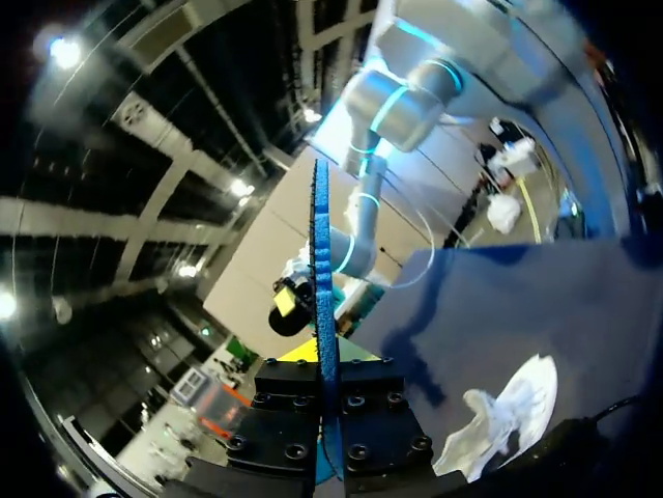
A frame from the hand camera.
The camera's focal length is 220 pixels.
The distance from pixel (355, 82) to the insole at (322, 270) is 0.41 m.
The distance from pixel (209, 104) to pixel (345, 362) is 5.14 m.
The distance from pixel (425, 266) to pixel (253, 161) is 6.09 m.
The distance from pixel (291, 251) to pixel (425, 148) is 1.95 m.
